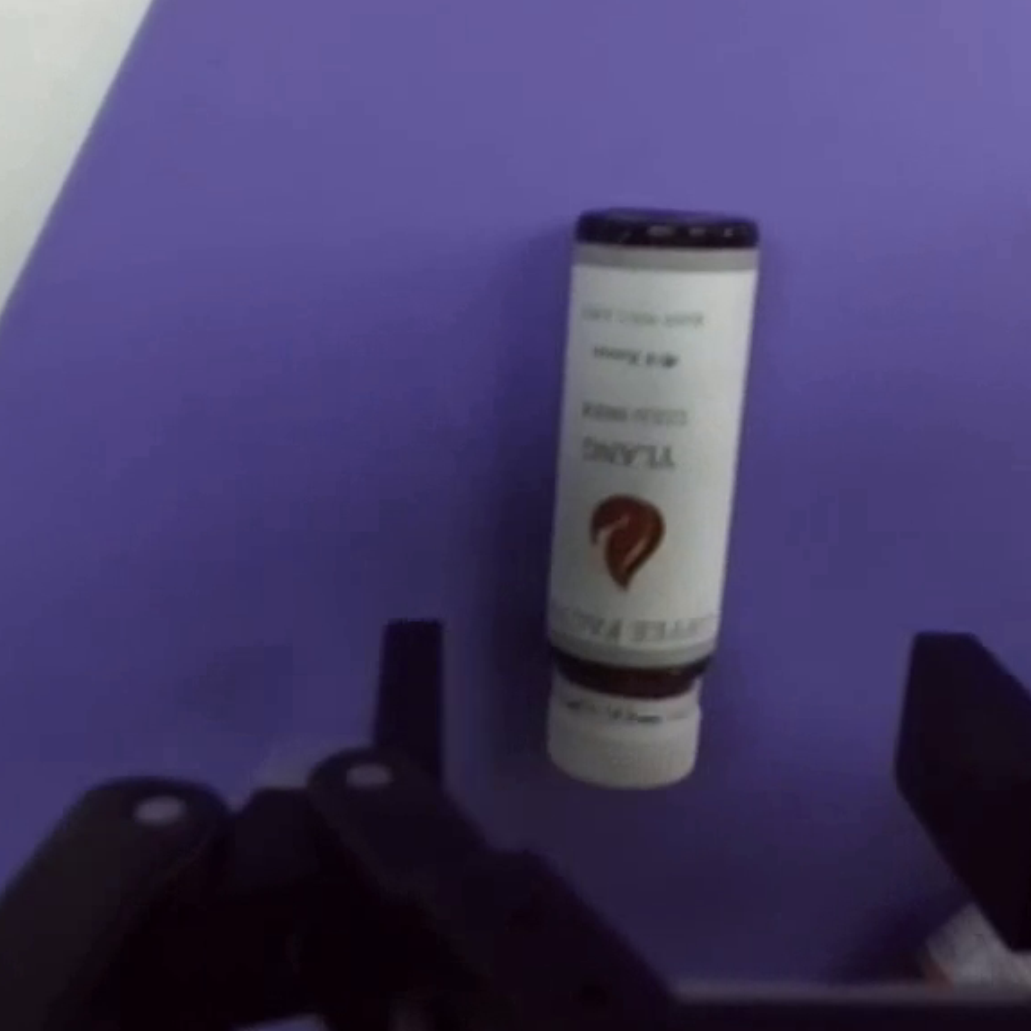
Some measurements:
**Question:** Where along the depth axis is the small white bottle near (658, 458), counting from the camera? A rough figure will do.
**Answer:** Roughly 17 cm.

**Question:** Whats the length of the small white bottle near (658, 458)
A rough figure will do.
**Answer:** Maybe 8 cm.

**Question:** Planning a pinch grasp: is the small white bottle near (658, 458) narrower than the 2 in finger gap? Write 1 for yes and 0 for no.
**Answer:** 1

